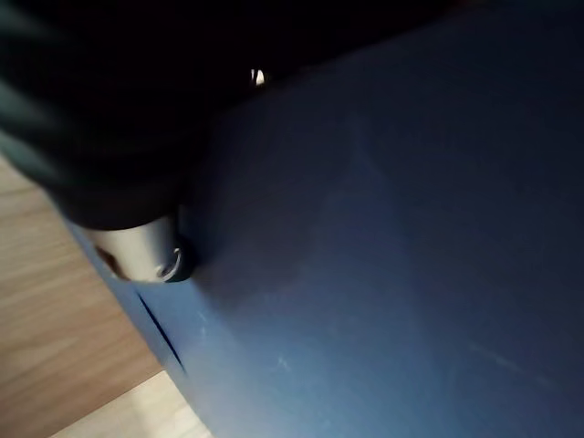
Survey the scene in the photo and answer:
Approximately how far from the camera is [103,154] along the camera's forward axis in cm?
5.6

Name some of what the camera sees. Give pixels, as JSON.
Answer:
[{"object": "blue folder", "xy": [410, 273]}]

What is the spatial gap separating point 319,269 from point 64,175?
0.055 meters

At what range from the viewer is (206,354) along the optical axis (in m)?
0.139

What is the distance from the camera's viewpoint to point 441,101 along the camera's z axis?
35 millimetres

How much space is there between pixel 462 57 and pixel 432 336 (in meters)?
0.042

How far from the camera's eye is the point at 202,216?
84 millimetres

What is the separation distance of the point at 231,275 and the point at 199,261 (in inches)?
0.64

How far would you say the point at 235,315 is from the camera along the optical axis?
0.099 meters

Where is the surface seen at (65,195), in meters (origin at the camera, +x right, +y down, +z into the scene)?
(-0.046, -0.008, 0.062)

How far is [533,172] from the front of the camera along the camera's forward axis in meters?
0.032

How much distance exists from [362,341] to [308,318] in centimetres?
1.4

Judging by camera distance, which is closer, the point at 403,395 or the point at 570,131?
the point at 570,131

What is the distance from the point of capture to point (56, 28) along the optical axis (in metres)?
0.041

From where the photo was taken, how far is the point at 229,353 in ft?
0.386

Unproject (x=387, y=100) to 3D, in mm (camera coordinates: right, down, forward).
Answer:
(15, -18, 39)

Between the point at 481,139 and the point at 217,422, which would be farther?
the point at 217,422

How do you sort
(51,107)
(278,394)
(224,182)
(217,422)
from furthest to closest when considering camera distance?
(217,422) > (278,394) > (224,182) > (51,107)
